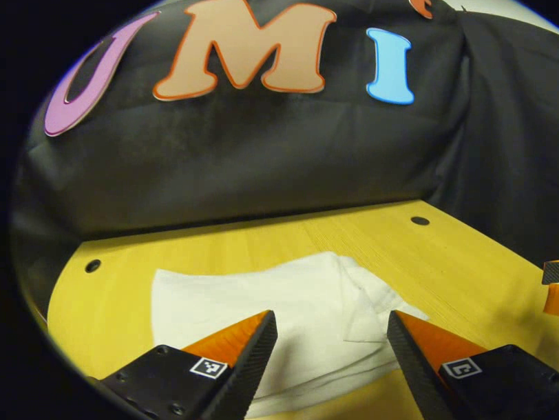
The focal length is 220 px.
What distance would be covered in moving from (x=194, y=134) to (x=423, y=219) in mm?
600

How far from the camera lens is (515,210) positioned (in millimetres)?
412

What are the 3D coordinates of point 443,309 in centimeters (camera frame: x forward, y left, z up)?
(23.0, -23.7, -17.2)

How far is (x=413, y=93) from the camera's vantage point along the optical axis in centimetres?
44.5

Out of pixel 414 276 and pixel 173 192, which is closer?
pixel 414 276

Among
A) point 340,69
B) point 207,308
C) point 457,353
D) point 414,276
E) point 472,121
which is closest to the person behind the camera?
point 457,353

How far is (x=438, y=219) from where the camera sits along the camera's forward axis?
1.636ft

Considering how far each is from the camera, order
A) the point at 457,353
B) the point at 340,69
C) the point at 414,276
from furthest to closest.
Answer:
the point at 340,69 > the point at 414,276 > the point at 457,353

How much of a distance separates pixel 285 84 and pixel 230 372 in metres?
0.480

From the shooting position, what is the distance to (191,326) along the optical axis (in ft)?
0.717

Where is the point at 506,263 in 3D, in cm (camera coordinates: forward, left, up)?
(28.4, -50.3, -13.5)

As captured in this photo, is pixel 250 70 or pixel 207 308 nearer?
pixel 207 308

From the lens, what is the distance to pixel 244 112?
0.389 m

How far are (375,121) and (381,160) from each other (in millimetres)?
119

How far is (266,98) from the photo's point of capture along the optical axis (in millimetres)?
387

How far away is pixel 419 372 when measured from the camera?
0.057 meters

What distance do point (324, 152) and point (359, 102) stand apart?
165mm

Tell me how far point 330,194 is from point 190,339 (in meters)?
0.458

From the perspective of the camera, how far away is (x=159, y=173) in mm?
395

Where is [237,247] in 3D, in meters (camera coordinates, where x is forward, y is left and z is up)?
(0.433, 0.086, -0.082)

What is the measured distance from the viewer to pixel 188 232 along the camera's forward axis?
508 millimetres

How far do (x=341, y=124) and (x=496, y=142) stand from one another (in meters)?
0.526
